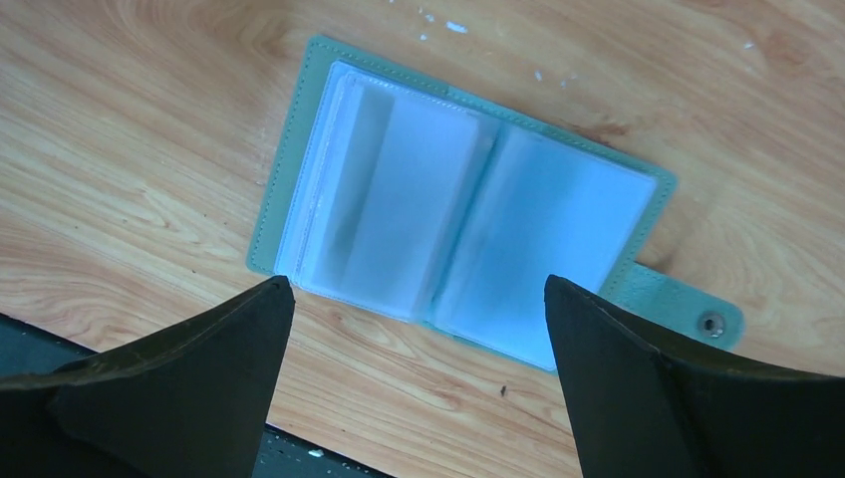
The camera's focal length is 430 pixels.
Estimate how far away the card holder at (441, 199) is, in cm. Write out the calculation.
True size ≈ 20.2 cm
Edges: (278, 151), (709, 295)
Apparent size = √((709 - 278)² + (295 - 151)²) = 454 px
Distance = focal length · true size / apparent size = 430 · 20.2 / 454 = 19.1 cm
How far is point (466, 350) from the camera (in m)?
0.208
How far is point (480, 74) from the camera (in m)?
0.173
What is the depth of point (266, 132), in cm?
18.1
